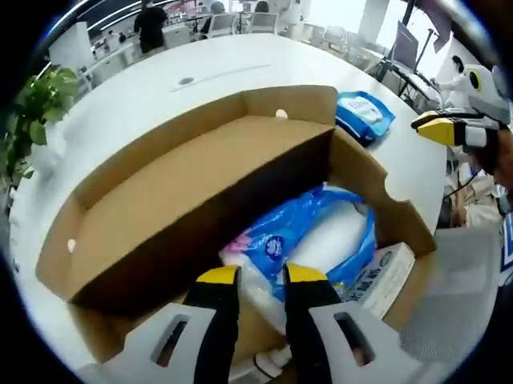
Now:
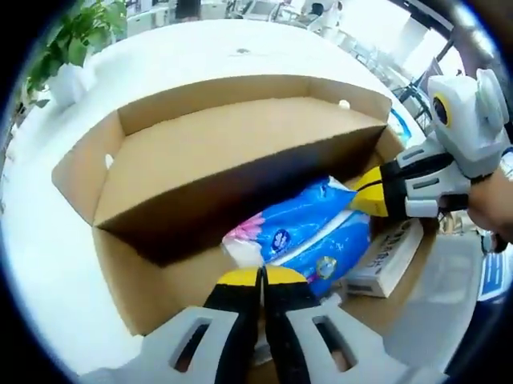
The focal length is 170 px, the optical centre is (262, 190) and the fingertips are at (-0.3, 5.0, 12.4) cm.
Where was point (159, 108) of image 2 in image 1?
[111, 173]
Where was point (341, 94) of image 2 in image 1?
[277, 102]
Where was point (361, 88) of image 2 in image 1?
[300, 87]
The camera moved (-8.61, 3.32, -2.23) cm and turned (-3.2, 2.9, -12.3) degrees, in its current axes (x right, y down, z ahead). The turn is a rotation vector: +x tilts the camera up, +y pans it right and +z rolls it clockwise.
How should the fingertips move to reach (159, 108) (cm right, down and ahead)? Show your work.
Match in image 1: (111, 173)
Lens distortion: too large to triangulate
Depth ~ 15.9 cm
Right of the camera ~ -12.4 cm
Down from the camera ~ -9.9 cm
From the fingertips = (right, down, depth) - fingertips = (-12.4, -9.9, 15.9) - (-0.3, 5.0, 12.4) = (-12.1, -14.9, 3.5) cm
Is that point where the fingertips would close? no
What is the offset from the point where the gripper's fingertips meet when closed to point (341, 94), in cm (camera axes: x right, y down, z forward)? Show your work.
Match in image 1: (277, 102)
Lens distortion: too large to triangulate
Depth ~ 20.7 cm
Right of the camera ~ 11.9 cm
Down from the camera ~ -14.7 cm
From the fingertips = (right, down, depth) - fingertips = (11.9, -14.7, 20.7) - (-0.3, 5.0, 12.4) = (12.2, -19.7, 8.3) cm
Is that point where the fingertips would close? no
